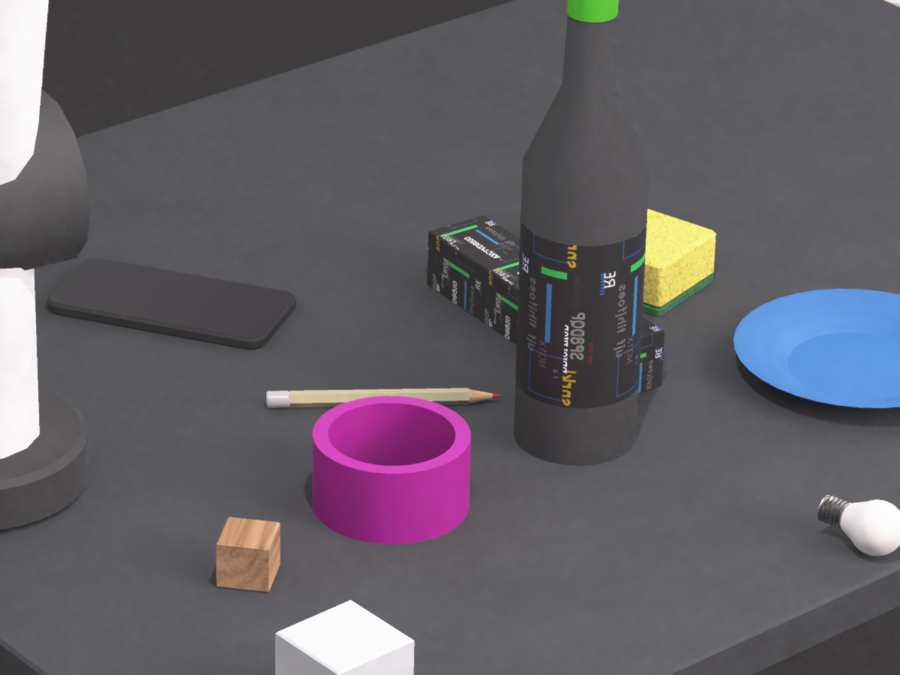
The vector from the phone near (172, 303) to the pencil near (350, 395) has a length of 0.17 metres.
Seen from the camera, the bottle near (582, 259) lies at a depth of 2.31 metres.
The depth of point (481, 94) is 2.86 metres.
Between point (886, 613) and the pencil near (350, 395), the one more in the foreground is the pencil near (350, 395).
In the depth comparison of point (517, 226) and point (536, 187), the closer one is point (536, 187).
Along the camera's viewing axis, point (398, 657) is 2.10 metres out.
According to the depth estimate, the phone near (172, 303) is 2.54 metres from the camera.
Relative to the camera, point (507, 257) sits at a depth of 2.54 metres.
